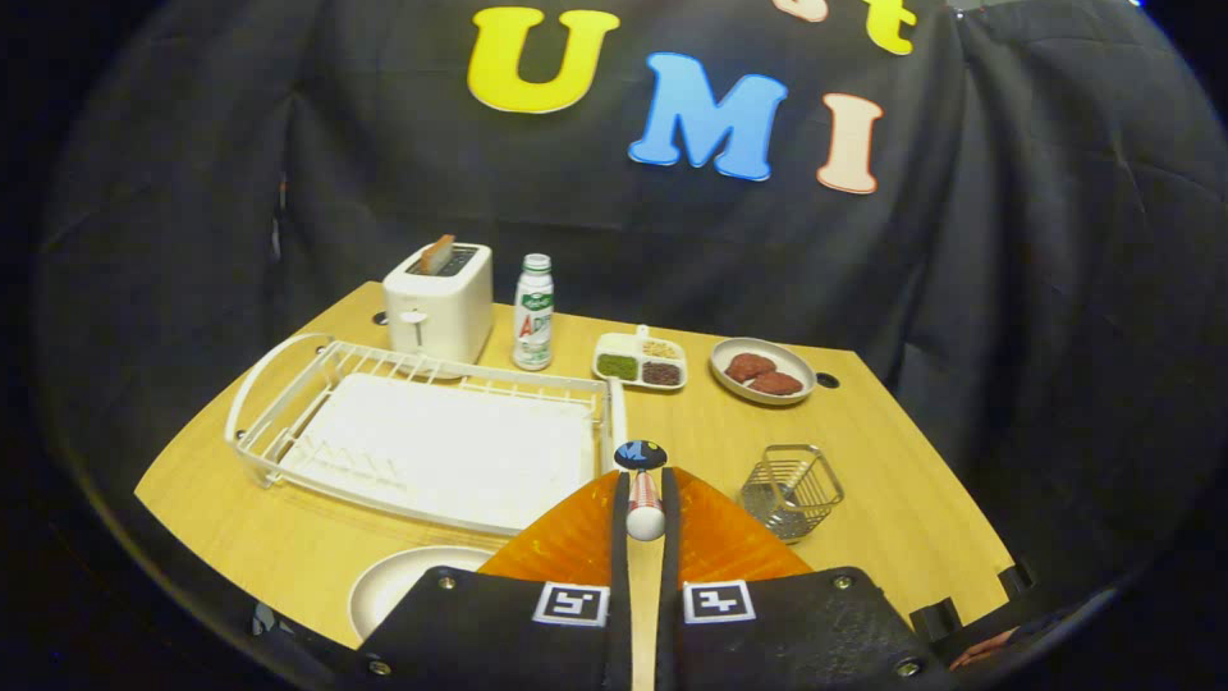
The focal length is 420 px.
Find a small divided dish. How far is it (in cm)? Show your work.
Position in the image: (638, 360)
Endpoints: (595, 350), (685, 362)
Size in the image = √((685 − 595)² + (362 − 350)²) = 91 px
Actual size ≈ 15.3 cm
Distance from the camera = focal length × actual size / size in the image = 420 × 15.3 / 91 = 70.6 cm
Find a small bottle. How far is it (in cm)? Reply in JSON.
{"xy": [531, 305], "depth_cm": 54.6}
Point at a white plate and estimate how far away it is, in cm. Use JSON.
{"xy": [394, 573], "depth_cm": 22.2}
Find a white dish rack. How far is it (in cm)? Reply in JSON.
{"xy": [463, 452], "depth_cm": 40.7}
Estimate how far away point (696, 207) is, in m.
0.897
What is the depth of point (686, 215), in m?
0.901
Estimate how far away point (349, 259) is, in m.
0.765
